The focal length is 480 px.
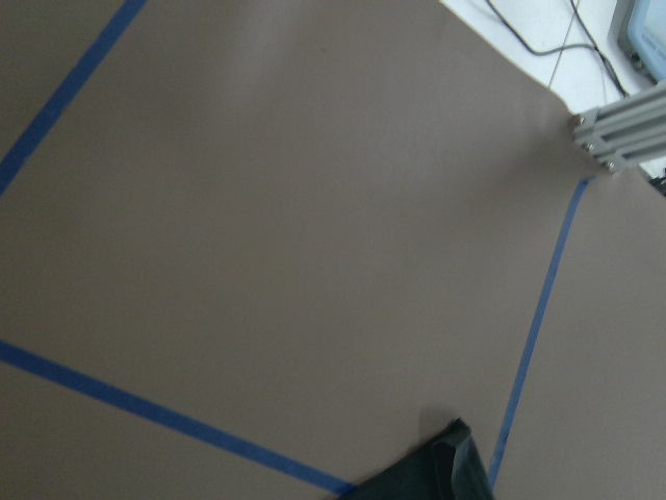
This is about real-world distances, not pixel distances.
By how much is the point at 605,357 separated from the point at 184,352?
14.96 inches

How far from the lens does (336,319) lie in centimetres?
33.9

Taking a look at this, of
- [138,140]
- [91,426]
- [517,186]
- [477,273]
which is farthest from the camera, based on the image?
[517,186]

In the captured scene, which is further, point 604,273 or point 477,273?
point 604,273

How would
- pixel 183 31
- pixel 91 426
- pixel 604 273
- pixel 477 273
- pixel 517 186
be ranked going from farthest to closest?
1. pixel 604 273
2. pixel 517 186
3. pixel 477 273
4. pixel 183 31
5. pixel 91 426

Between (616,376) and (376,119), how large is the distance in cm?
33.1

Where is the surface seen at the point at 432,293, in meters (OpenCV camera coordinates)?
(0.076, 0.031, 0.375)

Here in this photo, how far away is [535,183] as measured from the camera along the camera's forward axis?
441 mm

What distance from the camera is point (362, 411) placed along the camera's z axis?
0.337 meters

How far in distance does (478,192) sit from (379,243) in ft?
0.362

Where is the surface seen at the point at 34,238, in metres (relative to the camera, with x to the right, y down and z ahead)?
(-0.168, -0.008, 0.272)

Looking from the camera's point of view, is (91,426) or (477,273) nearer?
(91,426)

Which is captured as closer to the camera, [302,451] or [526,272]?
[302,451]

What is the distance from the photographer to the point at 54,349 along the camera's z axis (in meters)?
0.270

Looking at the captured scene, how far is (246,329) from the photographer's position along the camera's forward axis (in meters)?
0.315

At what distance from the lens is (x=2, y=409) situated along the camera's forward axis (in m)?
0.257

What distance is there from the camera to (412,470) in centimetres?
34.5

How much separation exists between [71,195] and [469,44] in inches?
13.63

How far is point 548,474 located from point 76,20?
1.587 feet

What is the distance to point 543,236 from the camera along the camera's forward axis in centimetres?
43.8

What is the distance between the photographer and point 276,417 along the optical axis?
0.315 metres

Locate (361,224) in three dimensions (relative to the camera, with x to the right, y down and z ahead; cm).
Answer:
(2.1, -2.1, 35.8)

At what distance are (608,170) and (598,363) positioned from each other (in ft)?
0.627
